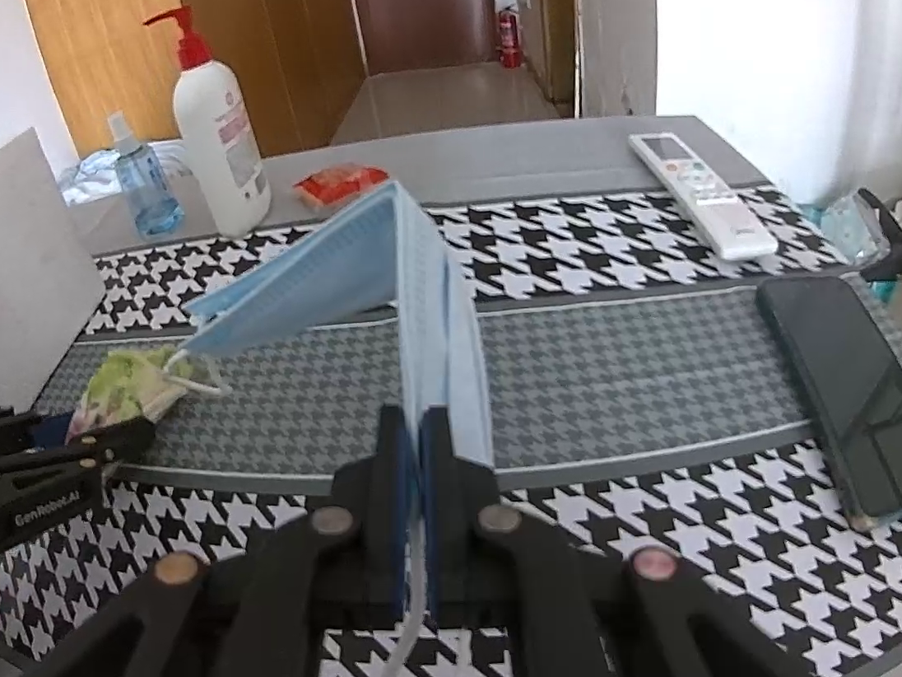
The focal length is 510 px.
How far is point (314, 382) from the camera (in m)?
0.267
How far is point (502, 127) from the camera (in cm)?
50.4
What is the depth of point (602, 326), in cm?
26.5
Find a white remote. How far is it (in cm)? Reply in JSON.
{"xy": [699, 193], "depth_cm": 32.0}
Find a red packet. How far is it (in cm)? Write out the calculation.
Pixel: (341, 184)
Edge pixels: (301, 196), (384, 170)
Size in pixels = √((384 − 301)² + (196 − 170)²) = 87 px
Physical size ≈ 7.4 cm
Depth = focal length × physical size / size in pixels = 510 × 7.4 / 87 = 43.4 cm
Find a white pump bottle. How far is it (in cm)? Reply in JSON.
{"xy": [218, 143], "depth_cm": 36.1}
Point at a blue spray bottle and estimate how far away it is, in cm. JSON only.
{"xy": [148, 193], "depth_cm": 42.1}
